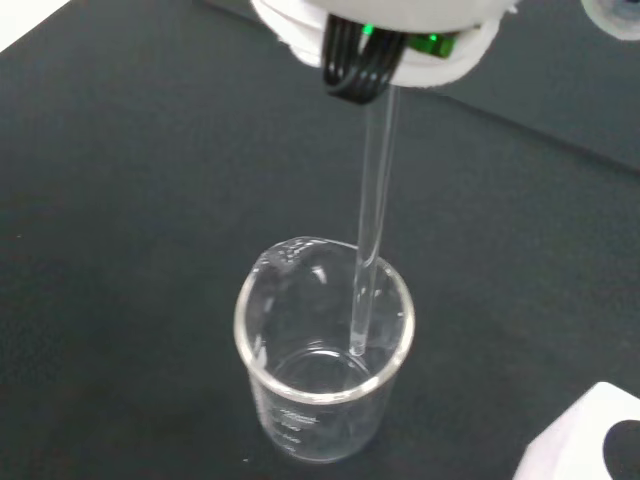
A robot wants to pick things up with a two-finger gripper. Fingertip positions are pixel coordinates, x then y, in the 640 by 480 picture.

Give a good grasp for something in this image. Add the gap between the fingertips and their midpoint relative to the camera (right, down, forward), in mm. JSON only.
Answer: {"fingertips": [[218, 349], [426, 362]], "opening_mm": 90, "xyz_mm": [0, 50, 265]}

